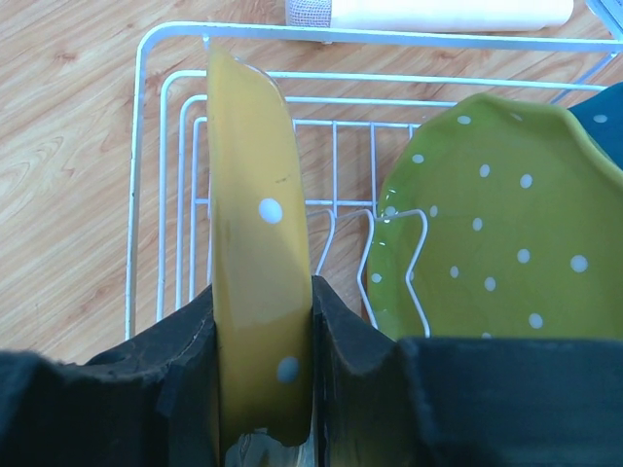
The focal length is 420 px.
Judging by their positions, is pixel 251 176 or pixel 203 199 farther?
pixel 203 199

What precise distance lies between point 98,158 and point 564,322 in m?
0.319

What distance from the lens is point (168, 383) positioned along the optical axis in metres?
0.060

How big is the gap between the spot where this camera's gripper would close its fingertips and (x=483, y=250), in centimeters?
13.4

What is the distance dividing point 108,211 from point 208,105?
240 millimetres

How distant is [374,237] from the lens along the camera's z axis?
31.6 cm

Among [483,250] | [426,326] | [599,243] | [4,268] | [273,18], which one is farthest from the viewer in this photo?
[273,18]

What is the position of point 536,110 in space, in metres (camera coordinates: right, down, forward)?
(0.100, -0.055, 0.190)

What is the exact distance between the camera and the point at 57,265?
0.995 ft

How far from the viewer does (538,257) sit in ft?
0.655

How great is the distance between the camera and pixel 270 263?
0.101 m

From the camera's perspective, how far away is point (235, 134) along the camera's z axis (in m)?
0.106

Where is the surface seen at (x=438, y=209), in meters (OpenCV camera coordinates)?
(0.078, -0.015, 0.260)

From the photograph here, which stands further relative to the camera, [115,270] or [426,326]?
[115,270]

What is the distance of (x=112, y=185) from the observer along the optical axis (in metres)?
0.315

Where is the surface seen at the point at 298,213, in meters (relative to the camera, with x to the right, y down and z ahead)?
(-0.003, -0.005, 0.106)

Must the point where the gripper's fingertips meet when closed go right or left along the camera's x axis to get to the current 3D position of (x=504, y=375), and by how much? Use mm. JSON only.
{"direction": "right", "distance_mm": 29}

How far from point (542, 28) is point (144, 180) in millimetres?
356

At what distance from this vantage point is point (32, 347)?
0.295 m

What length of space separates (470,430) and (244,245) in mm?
75

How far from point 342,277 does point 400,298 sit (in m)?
0.049

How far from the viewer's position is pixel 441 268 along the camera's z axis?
10.09 inches

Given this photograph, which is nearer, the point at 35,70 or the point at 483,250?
the point at 483,250

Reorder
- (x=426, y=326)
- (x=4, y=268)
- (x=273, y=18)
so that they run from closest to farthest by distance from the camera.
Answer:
(x=426, y=326)
(x=4, y=268)
(x=273, y=18)

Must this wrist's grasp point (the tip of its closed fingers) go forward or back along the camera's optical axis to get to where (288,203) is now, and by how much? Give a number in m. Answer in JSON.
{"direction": "back", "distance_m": 0.044}

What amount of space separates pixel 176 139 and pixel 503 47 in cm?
23.5

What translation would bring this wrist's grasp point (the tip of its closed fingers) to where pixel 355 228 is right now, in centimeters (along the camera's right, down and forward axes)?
(4.8, -2.1, 18.4)
